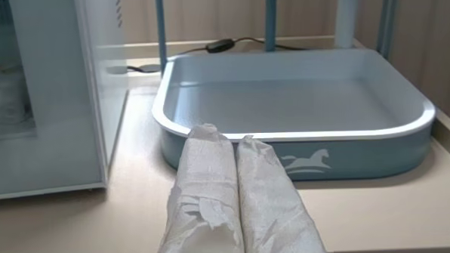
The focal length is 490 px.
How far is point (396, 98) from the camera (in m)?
0.686
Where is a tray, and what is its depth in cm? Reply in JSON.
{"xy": [331, 105], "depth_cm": 74.5}
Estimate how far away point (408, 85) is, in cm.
65.8
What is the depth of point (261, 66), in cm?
82.9
